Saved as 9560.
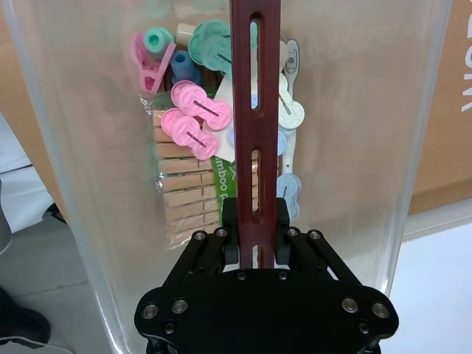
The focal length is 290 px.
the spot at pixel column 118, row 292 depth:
37.7 centimeters.
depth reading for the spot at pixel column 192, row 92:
23.4 centimeters.
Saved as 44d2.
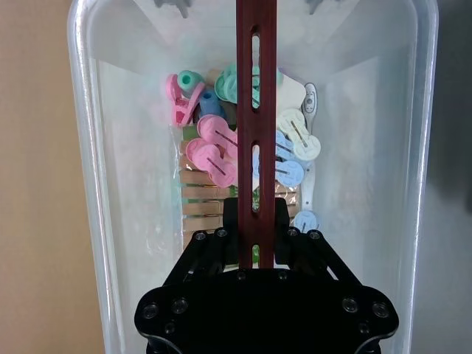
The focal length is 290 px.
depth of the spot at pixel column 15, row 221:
39.1 centimeters.
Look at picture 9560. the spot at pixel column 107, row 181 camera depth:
32.1 centimeters.
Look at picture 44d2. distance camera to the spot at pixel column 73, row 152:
37.1 centimeters.
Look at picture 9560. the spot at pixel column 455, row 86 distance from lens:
32.3 centimeters.
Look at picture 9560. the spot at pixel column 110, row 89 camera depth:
28.4 centimeters.
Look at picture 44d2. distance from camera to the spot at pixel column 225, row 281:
12.0 centimeters.
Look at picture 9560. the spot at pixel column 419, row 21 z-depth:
29.2 centimeters.
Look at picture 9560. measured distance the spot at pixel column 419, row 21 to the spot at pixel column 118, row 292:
46.9 centimeters.
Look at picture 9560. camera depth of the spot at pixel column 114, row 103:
29.0 centimeters.
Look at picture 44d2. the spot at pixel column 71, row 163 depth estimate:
37.4 centimeters.
